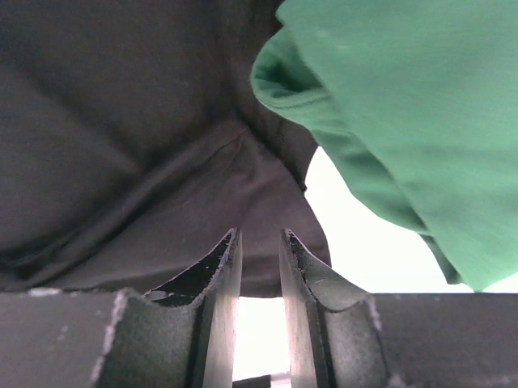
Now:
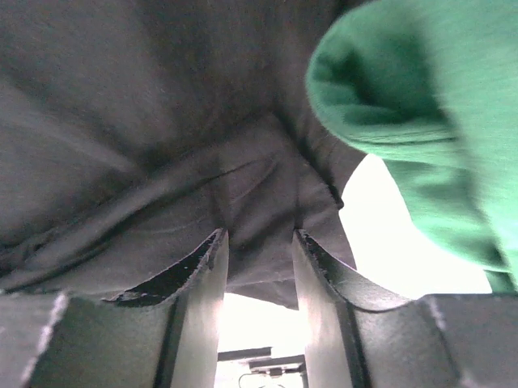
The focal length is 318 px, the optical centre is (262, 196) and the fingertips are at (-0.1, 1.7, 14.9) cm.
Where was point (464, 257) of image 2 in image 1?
[402, 222]
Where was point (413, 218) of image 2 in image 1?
[351, 187]
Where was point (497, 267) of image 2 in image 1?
[424, 230]
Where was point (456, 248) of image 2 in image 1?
[392, 214]
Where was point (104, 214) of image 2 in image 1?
[118, 206]
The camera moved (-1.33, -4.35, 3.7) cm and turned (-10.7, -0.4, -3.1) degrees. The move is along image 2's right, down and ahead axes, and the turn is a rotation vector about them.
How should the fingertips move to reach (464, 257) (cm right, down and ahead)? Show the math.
Same point in image 1: (402, 222)
Lens distortion: small
Corrected for the turn = (402, 222) rotated by (10.7, 0.4, 3.1) degrees = (405, 170)
Parallax in y = 170 - 257 = -87 px
Pixels from centre = 170 - 196 = -26 px
Depth = (focal length * move down - pixels from centre * move ahead) / parallax = (318 * (-4.35) - (-26) * 3.7) / (-87) = (-1383.3 - (-96.2)) / (-87) = -1287.1 / (-87) = 14.8 cm
Right of the camera ~ 9.6 cm
Down from the camera ~ 2.9 cm
From the fingertips = (right, down, depth) - fingertips = (9.6, 2.9, 14.8) - (-0.1, 1.7, 14.9) = (9.7, 1.2, -0.1) cm
Is that point where the fingertips would close? no
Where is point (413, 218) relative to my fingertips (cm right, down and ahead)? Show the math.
Same point in image 1: (351, 187)
Lens distortion: small
Corrected for the turn = (351, 187) rotated by (10.7, 0.4, 3.1) degrees = (357, 132)
Parallax in y = 132 - 218 = -86 px
Pixels from centre = 132 - 196 = -64 px
Depth = (focal length * move down - pixels from centre * move ahead) / parallax = (318 * (-4.35) - (-64) * 3.7) / (-86) = (-1383.3 - (-236.8)) / (-86) = -1146.5 / (-86) = 13.3 cm
Right of the camera = (x - centre x) * depth / focal length = (413 - 262) * 13.3 / 318 = 6.3 cm
Down from the camera = (y - centre y) * depth / focal length = (218 - 196) * 13.3 / 318 = 0.9 cm
From the fingertips = (right, down, depth) - fingertips = (6.3, 0.9, 13.3) - (-0.1, 1.7, 14.9) = (6.4, -0.8, -1.6) cm
Is that point where the fingertips would close? no
